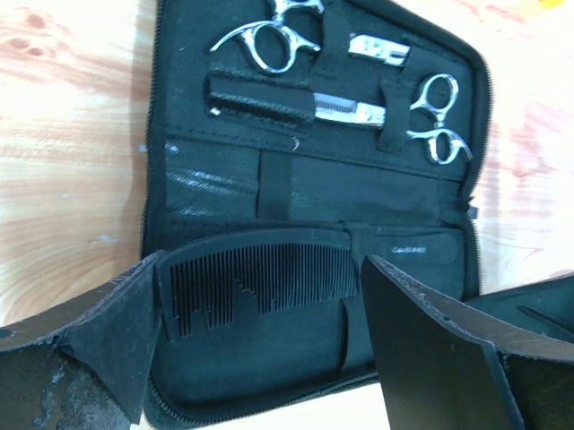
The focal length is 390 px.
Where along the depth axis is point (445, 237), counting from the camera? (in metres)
around 0.251 metres

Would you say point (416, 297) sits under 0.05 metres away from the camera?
no

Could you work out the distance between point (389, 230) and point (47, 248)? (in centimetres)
around 17.0 centimetres

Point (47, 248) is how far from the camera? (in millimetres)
around 140 millimetres

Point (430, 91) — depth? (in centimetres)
around 23.8 centimetres

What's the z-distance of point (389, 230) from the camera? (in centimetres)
around 22.4 centimetres

